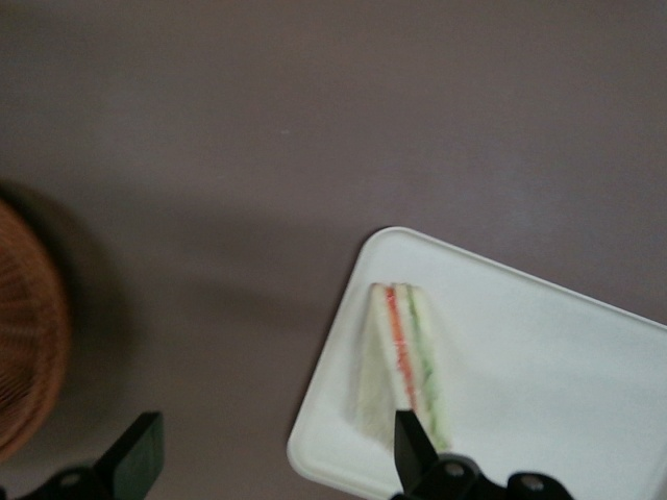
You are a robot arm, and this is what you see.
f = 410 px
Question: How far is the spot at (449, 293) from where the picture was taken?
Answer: Approximately 38.5 cm

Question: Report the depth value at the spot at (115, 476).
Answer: Approximately 10.7 cm

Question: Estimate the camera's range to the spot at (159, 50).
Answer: Approximately 36.3 cm

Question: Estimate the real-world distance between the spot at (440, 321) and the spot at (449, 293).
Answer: Approximately 2.9 cm

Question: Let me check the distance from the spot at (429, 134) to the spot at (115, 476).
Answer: Approximately 34.3 cm

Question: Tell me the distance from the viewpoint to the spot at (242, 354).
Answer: Approximately 39.5 cm

